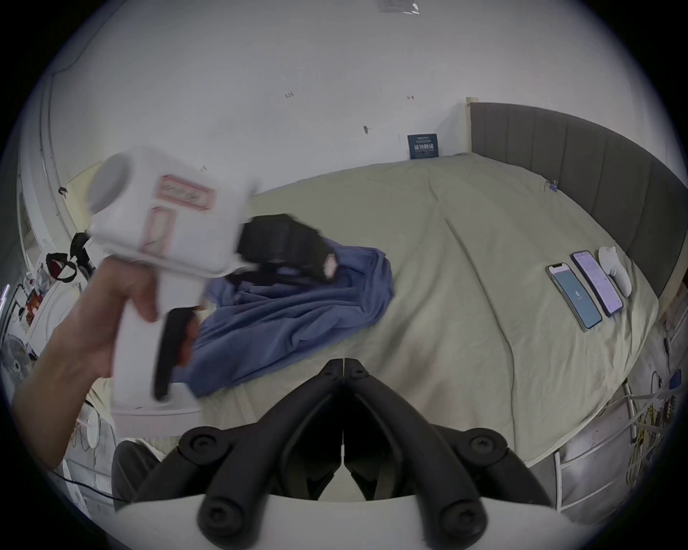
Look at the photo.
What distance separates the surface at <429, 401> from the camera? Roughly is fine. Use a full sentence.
The surface at <429, 401> is at a depth of 7 inches.
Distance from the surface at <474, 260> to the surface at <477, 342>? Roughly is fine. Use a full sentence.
distance from the surface at <477, 342> to the surface at <474, 260> is roughly 6 inches
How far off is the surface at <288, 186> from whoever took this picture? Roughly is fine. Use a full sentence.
The camera is separated from the surface at <288, 186> by 37 inches.
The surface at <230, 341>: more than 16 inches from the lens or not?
no
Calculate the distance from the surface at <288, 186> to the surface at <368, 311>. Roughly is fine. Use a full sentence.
The segment joining the surface at <288, 186> and the surface at <368, 311> has a length of 35 inches.
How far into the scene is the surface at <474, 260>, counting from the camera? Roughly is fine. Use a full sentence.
The surface at <474, 260> is at a depth of 12 inches.
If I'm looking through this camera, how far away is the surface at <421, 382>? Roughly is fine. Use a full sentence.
The z-distance from the camera to the surface at <421, 382> is 8 inches.
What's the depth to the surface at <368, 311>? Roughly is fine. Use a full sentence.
In this image, the depth of the surface at <368, 311> is roughly 11 inches.
